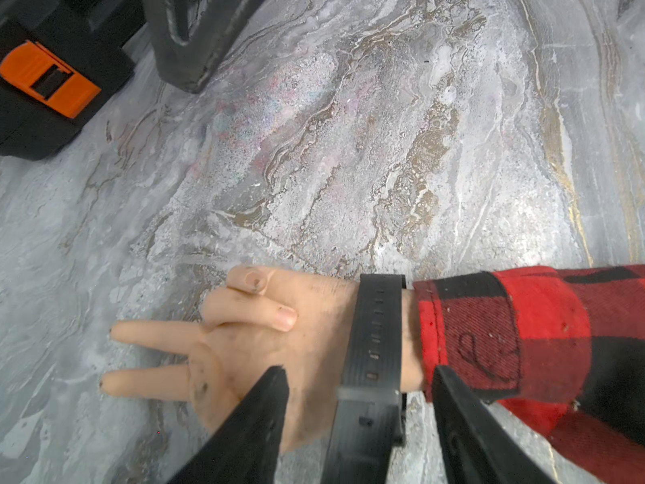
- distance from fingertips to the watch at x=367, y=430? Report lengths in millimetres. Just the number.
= 13
